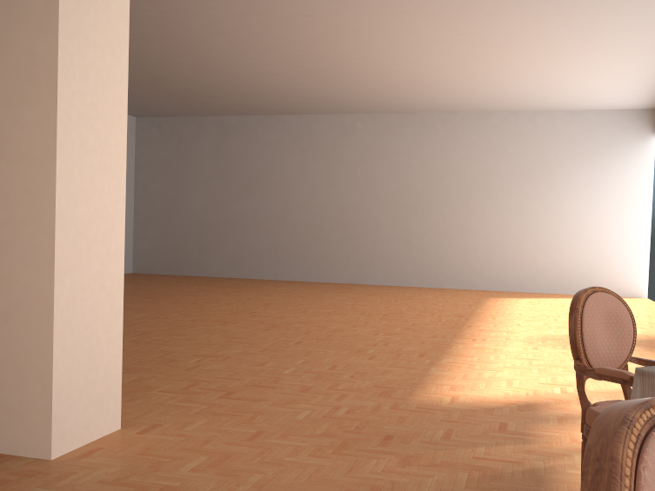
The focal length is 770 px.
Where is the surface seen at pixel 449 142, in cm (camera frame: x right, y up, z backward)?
(275, 232, -1768)

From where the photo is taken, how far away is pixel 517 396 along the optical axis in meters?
5.61

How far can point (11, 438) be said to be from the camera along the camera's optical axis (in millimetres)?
3689

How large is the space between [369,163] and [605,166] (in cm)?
516

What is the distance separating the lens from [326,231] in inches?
725

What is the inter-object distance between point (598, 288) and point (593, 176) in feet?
46.7

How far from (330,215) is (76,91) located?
1468 centimetres

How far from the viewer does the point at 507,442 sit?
14.1ft

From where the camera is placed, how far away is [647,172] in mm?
16646

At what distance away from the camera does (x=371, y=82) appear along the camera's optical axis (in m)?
14.5

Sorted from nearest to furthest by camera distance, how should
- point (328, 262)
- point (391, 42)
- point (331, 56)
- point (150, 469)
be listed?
point (150, 469)
point (391, 42)
point (331, 56)
point (328, 262)

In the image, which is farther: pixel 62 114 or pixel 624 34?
pixel 624 34

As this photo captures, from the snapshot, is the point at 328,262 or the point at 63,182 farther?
the point at 328,262

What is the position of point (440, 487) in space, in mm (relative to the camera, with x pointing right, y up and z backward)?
(510, -1096, -3472)

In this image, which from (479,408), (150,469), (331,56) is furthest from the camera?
(331,56)

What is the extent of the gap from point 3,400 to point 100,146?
4.49 ft

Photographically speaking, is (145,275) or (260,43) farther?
(145,275)

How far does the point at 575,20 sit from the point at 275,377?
6.79 m

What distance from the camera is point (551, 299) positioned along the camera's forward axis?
15407 mm

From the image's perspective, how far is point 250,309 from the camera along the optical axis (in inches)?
443

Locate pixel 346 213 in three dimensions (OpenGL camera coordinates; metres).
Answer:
(0.45, 0.76, -18.29)

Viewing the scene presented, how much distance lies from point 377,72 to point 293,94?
276 centimetres

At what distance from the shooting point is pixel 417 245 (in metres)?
17.9
